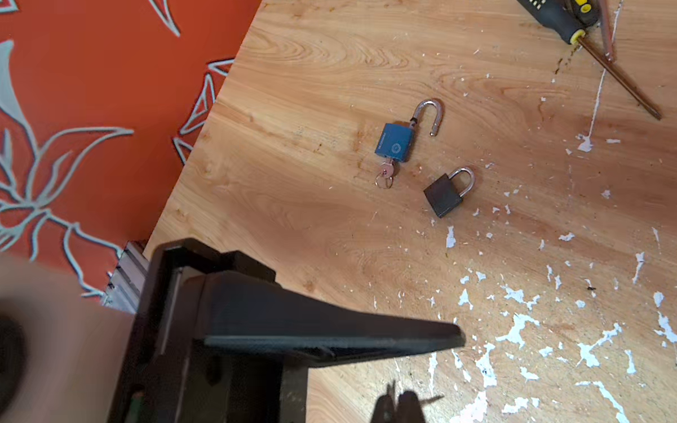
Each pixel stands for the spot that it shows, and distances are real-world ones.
[request] What's the distance between the spot at <178, 137> and the spot at <137, 421>?
[reply] 65.3 cm.
[request] The spot at <7, 276> or the spot at <332, 119>: which one is nearer the camera?
[reply] The spot at <7, 276>.
[request] does the spot at <277, 212> exceed 30 cm in distance from the camera
Write 1 for yes and 0 for no.
[reply] 1
[request] I need the actual distance from the spot at <190, 158> to the spot at <448, 312>, not the on-screen one.
[reply] 50.0 cm.
[request] Say which is more distant from the camera: the spot at <448, 312> or the spot at <190, 158>.
[reply] The spot at <190, 158>.
[request] At what distance from the camera does the spot at <137, 421> appear?
[reply] 12.1 cm.
[request] Checking: how far is the spot at <178, 137> from my camera right now?
[reply] 71.1 cm.
[request] What's the spatial distance between the spot at <7, 276> and the spot at <277, 212>?
[reply] 42.6 cm.
